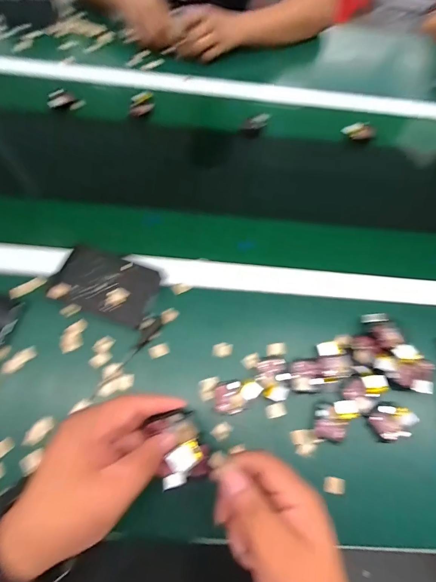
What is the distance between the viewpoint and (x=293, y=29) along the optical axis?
0.711 metres

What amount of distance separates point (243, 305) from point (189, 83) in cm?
52.8

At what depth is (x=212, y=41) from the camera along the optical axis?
0.632 m

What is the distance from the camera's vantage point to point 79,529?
198 mm

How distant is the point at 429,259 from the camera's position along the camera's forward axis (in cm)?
105.7

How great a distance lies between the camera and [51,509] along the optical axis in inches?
7.77

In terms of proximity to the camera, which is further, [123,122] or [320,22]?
[320,22]

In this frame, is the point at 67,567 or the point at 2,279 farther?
the point at 2,279

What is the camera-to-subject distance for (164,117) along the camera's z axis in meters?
0.611

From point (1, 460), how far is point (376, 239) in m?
1.288

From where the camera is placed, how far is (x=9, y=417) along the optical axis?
0.357 m

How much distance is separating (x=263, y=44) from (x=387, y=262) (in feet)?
2.867

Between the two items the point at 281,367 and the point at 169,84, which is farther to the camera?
the point at 169,84

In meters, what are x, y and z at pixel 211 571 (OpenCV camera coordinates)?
(-0.006, 0.279, 0.290)

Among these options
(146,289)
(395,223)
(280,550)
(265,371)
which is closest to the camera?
(280,550)

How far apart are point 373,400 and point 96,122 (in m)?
0.699

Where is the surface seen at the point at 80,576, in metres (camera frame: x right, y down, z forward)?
(-0.111, 0.229, 0.235)

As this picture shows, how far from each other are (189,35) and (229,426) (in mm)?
763

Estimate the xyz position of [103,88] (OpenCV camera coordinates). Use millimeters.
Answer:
(-221, -391, 564)

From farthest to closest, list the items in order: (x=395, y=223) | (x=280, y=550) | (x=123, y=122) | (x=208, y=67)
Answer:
(x=395, y=223) > (x=208, y=67) > (x=123, y=122) > (x=280, y=550)

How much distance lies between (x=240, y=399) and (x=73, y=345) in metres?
0.231

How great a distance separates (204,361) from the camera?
0.479m

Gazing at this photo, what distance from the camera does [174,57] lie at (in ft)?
2.106
